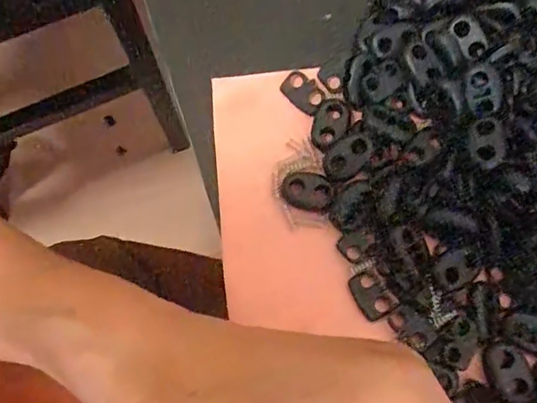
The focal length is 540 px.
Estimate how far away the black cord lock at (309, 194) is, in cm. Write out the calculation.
Edge pixels: (280, 191), (331, 191)
True span ≈ 2.0 cm
Span in the image = 331 − 280 = 51 px
Depth = focal length × true span ÷ span in the image = 540 × 2.0 ÷ 51 = 21.2 cm
